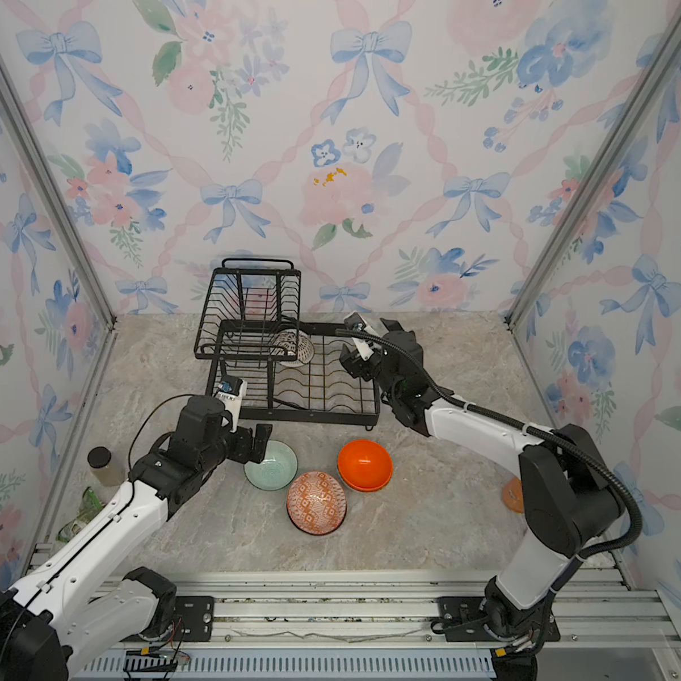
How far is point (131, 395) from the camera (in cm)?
106.2
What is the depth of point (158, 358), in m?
1.136
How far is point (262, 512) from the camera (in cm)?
88.0
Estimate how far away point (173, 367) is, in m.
1.117
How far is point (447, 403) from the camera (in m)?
0.637
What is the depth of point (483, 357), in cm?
115.0
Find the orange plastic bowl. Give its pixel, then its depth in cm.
(365, 466), 89.5 cm
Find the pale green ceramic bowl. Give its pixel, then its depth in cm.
(278, 469), 92.3 cm
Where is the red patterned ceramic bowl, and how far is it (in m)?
(316, 501), 0.867 m
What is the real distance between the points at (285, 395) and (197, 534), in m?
0.376
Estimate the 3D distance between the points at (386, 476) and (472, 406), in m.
0.317
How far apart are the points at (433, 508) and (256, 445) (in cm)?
42.6
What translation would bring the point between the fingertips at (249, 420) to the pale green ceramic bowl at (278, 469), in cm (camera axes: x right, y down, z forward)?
5.5, 12.0, 10.1
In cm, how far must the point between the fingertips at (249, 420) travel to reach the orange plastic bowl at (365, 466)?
27.2
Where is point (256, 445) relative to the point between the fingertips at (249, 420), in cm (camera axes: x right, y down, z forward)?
2.0, 3.1, -8.9
